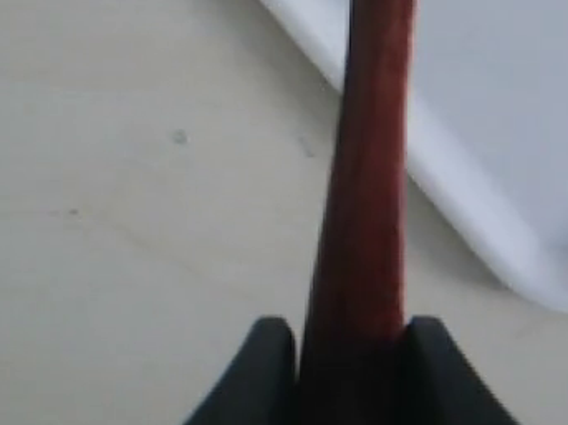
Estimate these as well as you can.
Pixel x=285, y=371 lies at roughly 10.0 centimeters from the camera.
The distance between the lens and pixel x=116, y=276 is 25.0 centimeters.
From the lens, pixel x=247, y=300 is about 24.8 centimeters away.
